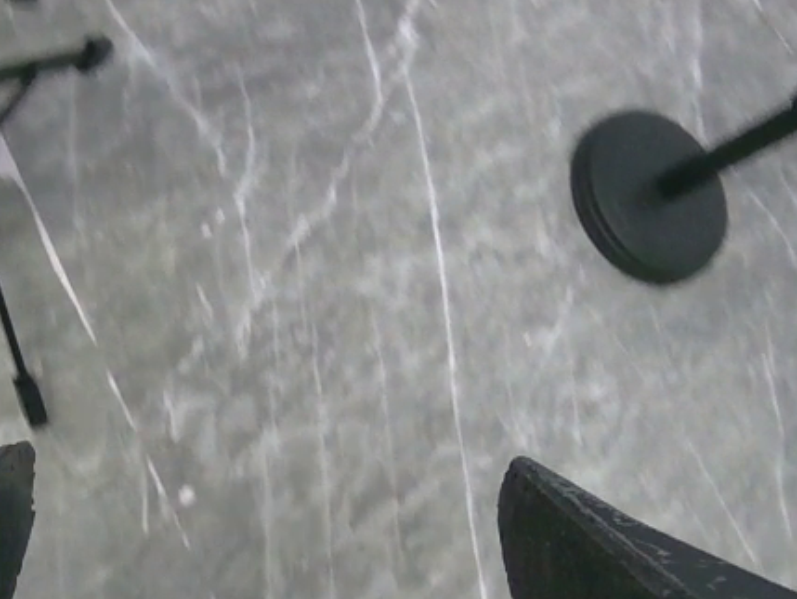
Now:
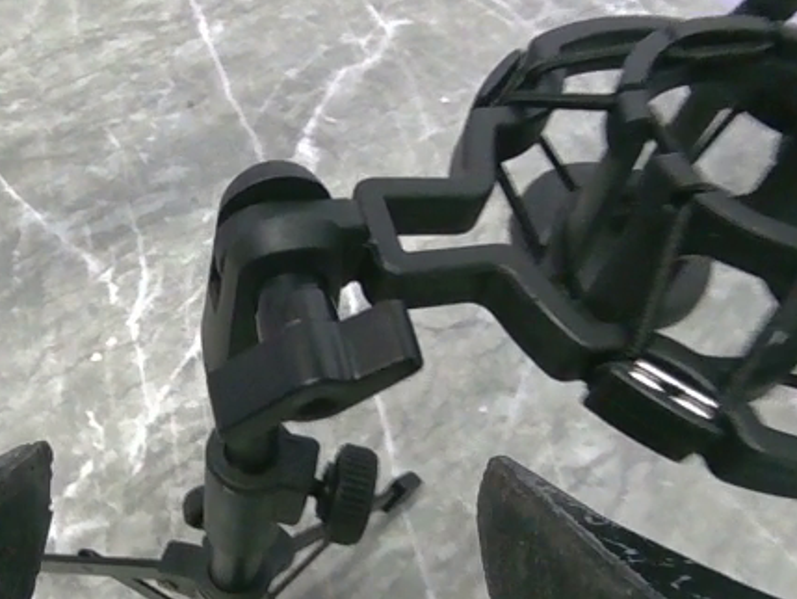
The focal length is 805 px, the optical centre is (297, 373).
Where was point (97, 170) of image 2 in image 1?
[206, 10]
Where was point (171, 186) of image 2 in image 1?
[279, 48]
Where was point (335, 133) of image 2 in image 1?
[435, 18]
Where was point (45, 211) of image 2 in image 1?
[154, 49]
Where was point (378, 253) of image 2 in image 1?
moved
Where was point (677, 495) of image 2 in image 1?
[655, 437]
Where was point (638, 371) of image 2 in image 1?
moved
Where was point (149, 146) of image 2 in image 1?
out of view
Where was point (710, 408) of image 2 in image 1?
moved
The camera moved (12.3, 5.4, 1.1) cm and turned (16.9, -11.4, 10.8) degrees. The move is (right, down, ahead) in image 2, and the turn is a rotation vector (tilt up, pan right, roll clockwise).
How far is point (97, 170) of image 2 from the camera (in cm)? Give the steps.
In image 1: (206, 10)
Lens distortion: small
Without the rotation = (206, 10) rotated by (-16.9, 11.4, -10.8) degrees = (328, 277)
Shift in x = 328 - 97 = 231 px
Pixels from centre = 328 - 297 = 31 px
Depth = (focal length · move right - pixels from centre · move ahead) / shift = (805 · 12.3 - 31 · 1.1) / 231 = (9901.5 - 34.1) / 231 = 9867.4 / 231 = 42.7 cm
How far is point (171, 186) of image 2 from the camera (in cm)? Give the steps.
In image 1: (279, 48)
Lens distortion: small
Without the rotation = (279, 48) rotated by (-16.9, 11.4, -10.8) degrees = (401, 293)
Shift in x = 401 - 171 = 230 px
Pixels from centre = 401 - 297 = 104 px
Depth = (focal length · move right - pixels from centre · move ahead) / shift = (805 · 12.3 - 104 · 1.1) / 230 = (9901.5 - 114.4) / 230 = 9787.1 / 230 = 42.6 cm
